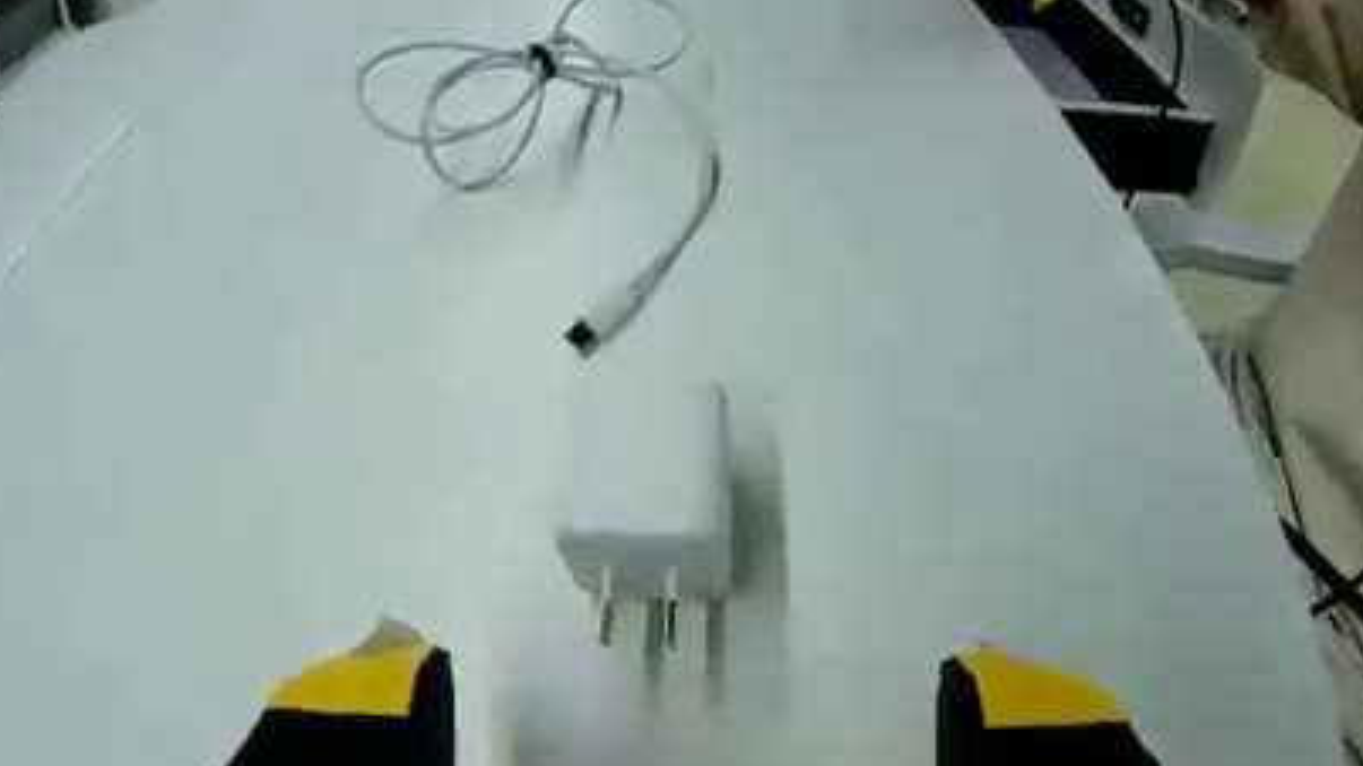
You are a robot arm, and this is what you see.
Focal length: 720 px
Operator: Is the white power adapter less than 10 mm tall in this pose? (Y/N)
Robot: N.
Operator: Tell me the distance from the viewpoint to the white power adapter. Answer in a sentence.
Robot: Measured from the camera, the white power adapter is 134 mm away.
